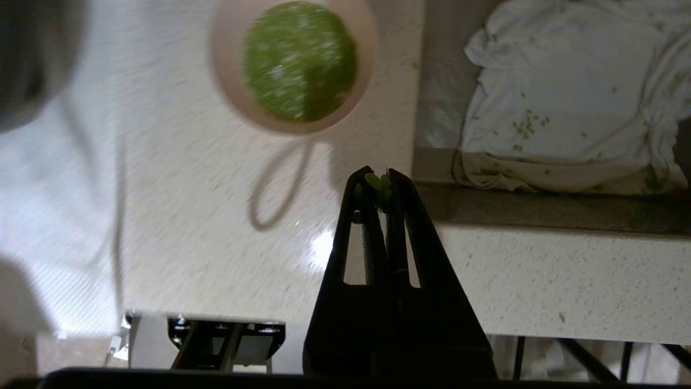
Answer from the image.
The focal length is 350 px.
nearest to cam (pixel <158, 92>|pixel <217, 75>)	pixel <217, 75>
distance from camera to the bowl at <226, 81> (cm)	26.1
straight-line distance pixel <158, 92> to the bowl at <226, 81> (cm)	7.5
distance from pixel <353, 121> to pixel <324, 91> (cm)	3.5
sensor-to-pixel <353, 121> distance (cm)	29.6
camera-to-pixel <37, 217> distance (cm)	30.2
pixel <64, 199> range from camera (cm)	29.8
